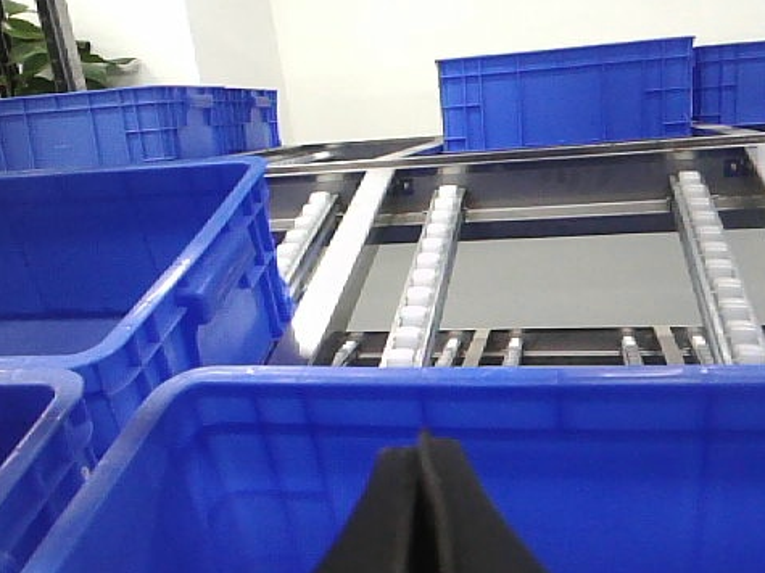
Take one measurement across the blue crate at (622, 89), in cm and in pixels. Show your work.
True size ~ 43.2 cm
Edge pixels: (441, 106), (692, 85)
Apparent size = sqrt((692 - 441)**2 + (106 - 85)**2) = 252 px
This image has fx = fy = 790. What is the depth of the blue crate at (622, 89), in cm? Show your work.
Distance from the camera = focal length * true size / apparent size = 790 * 43.2 / 252 = 135.4 cm
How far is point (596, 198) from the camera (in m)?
1.06
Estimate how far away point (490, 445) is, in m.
0.42
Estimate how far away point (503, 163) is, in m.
1.06
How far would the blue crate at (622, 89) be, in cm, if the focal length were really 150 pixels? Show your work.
Distance from the camera = focal length * true size / apparent size = 150 * 43.2 / 252 = 25.7 cm
